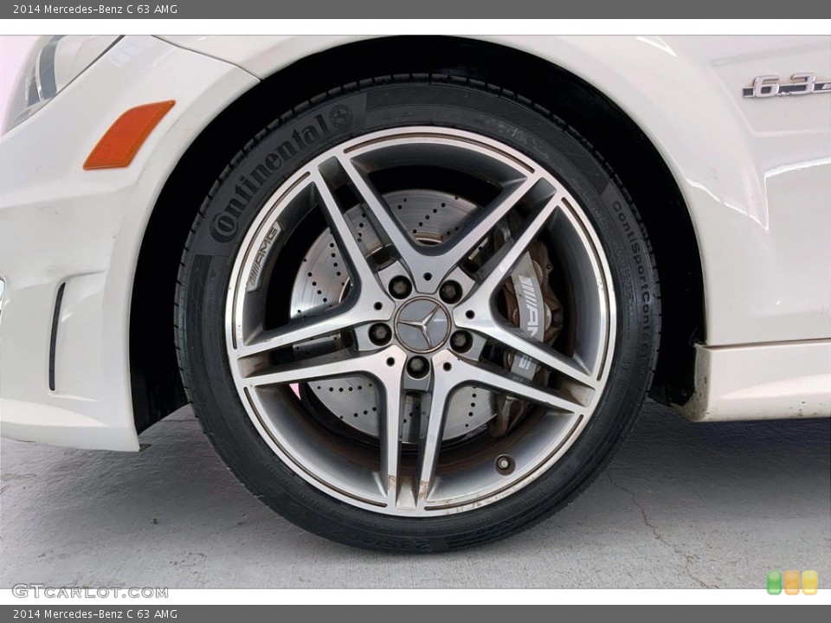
The width across the wheel rim lip works out to 49.8 centimeters.
